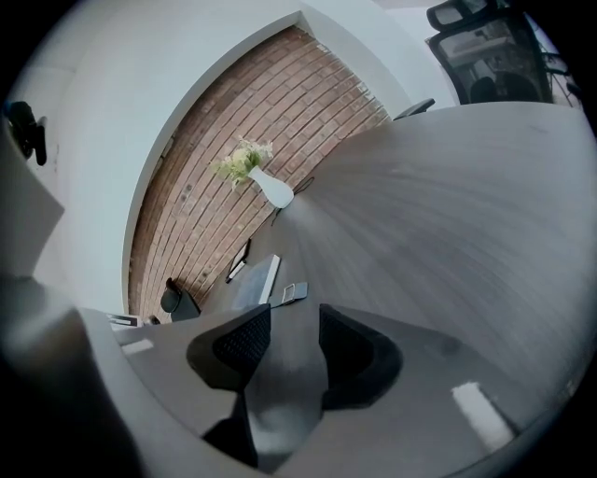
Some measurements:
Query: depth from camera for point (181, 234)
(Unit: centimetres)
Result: 72.5
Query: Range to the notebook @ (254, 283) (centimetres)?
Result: 29.0
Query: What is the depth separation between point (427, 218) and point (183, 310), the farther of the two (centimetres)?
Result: 65.6
